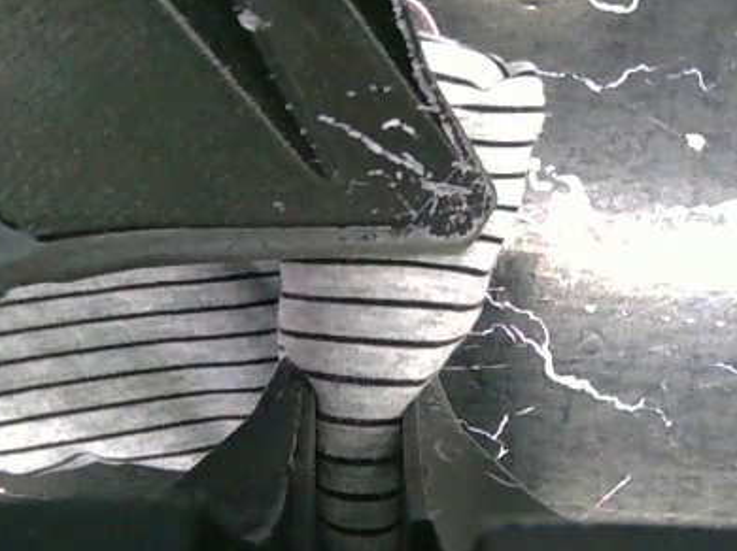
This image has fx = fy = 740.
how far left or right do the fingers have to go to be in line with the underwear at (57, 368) Best guess: 69 millimetres to the left.
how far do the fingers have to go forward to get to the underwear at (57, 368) Roughly 10 millimetres ahead of the tips.
